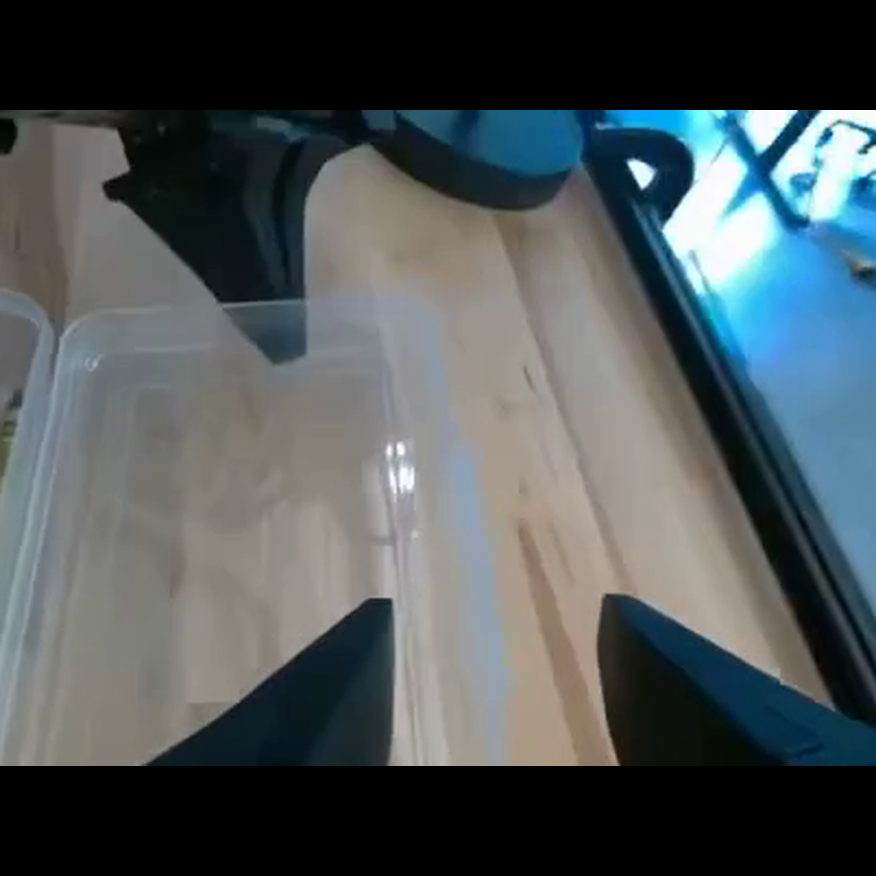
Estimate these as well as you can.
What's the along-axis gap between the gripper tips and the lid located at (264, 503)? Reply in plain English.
14.9 cm along the approach axis.
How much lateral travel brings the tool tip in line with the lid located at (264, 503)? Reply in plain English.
7.1 cm to the left, approximately.
